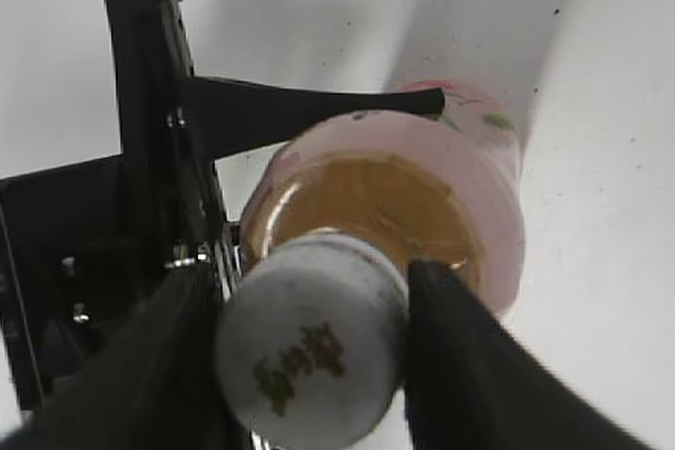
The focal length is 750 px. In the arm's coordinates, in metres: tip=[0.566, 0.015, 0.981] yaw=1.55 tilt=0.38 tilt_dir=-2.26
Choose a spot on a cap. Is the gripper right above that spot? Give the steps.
Cap: pixel (307, 351)
Where the gripper would land: (315, 319)
Gap right in the image ≈ 0.004 m
Gap up in the image ≈ 0.002 m
Image right, in the arm's axes = (cos(yaw), sin(yaw)) = (cos(1.55), sin(1.55)) = (0.021, 1.000)
Image up, in the arm's axes = (-sin(yaw), cos(yaw)) = (-1.000, 0.021)
Move = gap right × image right + gap up × image up = 0.004 × (0.021, 1.000) + 0.002 × (-1.000, 0.021) = (-0.002, 0.004) m
Goal = tip + move = (0.566, 0.015) + (-0.002, 0.004) = (0.564, 0.019) m
Length of the move = √((-0.002)² + 0.004²) = 0.004 m
Lined up (within 0.02 m)? 0.004 < 0.02, so yes
